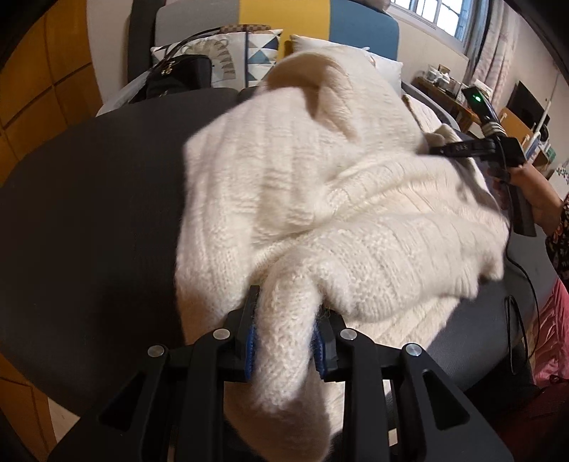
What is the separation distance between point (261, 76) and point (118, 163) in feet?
2.064

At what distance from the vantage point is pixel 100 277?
0.151 m

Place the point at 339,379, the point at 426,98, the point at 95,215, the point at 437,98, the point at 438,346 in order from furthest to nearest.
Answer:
the point at 437,98, the point at 426,98, the point at 95,215, the point at 438,346, the point at 339,379

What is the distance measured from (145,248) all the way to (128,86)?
2.388 feet

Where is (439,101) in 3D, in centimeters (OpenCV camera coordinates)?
(100.7, -85.5, 88.9)

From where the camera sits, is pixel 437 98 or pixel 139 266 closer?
pixel 139 266

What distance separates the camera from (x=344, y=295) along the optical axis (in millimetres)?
94

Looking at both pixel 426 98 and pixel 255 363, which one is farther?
pixel 426 98

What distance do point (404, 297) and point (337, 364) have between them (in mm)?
62

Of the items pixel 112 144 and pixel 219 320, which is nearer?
pixel 219 320

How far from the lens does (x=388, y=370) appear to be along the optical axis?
0.063m

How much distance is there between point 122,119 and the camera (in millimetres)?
303

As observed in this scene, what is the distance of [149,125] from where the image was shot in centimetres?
28.2

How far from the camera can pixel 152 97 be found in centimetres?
54.5

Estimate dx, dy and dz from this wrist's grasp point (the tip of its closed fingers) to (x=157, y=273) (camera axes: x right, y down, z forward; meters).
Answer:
(-0.104, -0.003, 0.031)

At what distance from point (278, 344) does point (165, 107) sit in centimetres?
43.3

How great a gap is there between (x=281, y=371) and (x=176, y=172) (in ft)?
0.763

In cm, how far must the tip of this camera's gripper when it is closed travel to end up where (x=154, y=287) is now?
10.7

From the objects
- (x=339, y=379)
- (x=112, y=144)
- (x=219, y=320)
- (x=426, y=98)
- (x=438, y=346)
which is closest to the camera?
(x=339, y=379)

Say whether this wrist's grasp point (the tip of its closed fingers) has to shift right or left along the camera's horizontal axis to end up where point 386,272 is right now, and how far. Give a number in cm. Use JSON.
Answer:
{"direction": "right", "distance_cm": 5.5}

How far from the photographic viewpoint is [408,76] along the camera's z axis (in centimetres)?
89.8

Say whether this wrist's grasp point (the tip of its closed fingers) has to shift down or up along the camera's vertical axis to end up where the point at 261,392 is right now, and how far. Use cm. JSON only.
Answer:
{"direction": "down", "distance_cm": 2.8}

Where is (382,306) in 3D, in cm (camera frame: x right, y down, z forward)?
(5.3, 3.7, 9.9)

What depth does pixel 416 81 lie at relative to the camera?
35.89 inches

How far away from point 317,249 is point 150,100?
48.7 centimetres

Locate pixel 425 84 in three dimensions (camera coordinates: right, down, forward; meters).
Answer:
(0.894, -0.938, 0.859)

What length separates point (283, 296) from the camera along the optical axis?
3.49 inches
